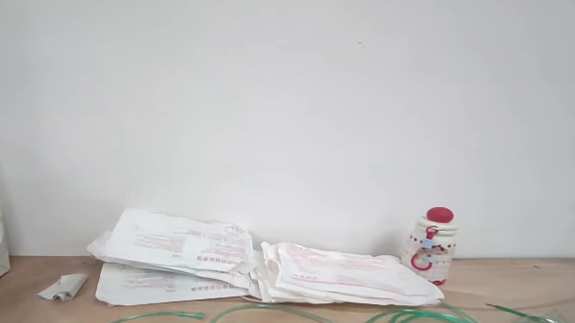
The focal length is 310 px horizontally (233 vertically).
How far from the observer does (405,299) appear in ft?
1.513

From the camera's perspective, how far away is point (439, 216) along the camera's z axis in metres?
0.572

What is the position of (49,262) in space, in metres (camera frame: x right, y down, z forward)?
(-0.470, 0.262, 0.519)

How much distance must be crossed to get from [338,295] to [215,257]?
0.198m

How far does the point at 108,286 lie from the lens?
1.364 ft

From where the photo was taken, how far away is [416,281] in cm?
51.7

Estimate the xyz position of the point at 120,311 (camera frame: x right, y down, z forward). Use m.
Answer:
(-0.243, 0.289, 0.389)

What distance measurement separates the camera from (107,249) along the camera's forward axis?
415 mm

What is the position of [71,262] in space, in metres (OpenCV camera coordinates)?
(-0.426, 0.261, 0.523)

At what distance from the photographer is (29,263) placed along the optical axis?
1.642ft

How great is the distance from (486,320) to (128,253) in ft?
1.850

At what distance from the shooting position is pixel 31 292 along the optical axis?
0.407m

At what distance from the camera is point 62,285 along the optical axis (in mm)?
424

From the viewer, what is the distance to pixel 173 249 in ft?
1.487
